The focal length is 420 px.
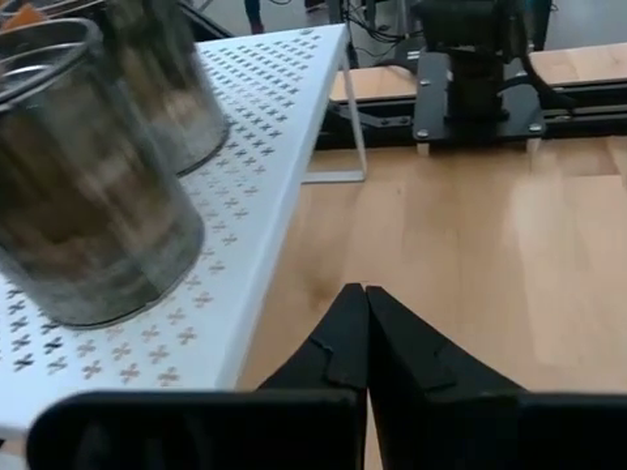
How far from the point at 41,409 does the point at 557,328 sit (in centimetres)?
29.3

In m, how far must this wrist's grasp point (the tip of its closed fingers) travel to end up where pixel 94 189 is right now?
0.096

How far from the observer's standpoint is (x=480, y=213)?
0.368 metres

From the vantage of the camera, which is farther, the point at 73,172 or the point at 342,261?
the point at 342,261

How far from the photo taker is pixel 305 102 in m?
0.254

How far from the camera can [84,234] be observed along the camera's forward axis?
0.469 ft

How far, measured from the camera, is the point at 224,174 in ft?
0.731

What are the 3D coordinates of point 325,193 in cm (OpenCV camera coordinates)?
(1.3, -4.2, 43.1)

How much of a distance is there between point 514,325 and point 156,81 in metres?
0.270

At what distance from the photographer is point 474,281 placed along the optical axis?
1.058ft

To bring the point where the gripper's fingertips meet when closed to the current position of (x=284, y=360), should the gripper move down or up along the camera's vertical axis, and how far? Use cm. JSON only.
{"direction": "down", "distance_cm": 7.5}

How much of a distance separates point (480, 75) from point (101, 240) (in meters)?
0.374

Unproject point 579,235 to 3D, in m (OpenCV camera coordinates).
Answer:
(0.212, 0.001, 0.329)

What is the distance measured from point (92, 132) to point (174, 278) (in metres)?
0.064

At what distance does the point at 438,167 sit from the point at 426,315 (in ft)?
0.565

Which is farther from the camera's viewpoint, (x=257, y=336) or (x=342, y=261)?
(x=342, y=261)

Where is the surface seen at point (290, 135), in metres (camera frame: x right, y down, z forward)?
(-0.012, -0.055, 0.234)

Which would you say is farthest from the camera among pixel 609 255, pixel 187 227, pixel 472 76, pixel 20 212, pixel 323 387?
pixel 472 76

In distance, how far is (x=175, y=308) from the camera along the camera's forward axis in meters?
0.166

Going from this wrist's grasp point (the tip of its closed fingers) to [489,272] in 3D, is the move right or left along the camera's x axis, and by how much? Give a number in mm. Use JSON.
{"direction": "right", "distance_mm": 123}

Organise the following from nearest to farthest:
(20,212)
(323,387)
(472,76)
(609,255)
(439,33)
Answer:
1. (323,387)
2. (20,212)
3. (609,255)
4. (439,33)
5. (472,76)

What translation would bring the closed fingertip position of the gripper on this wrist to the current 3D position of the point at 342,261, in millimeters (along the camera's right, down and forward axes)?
(12, 5, 257)

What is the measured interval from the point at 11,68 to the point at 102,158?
4.6 centimetres

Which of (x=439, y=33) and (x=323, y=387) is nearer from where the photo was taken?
(x=323, y=387)

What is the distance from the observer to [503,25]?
0.346m

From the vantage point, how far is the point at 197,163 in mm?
234

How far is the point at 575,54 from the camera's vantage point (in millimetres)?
505
